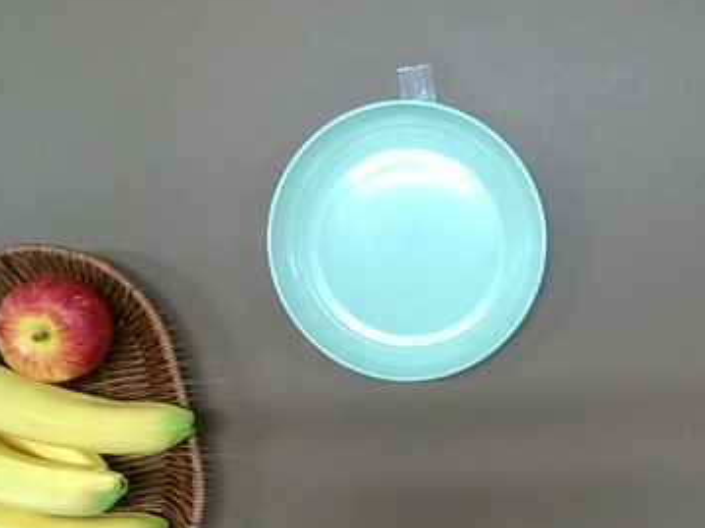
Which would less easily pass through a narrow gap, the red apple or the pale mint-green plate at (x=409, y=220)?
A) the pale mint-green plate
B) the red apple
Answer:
A
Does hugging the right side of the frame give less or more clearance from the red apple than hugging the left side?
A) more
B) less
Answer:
A
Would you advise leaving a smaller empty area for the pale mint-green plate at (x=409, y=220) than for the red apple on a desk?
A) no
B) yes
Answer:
A
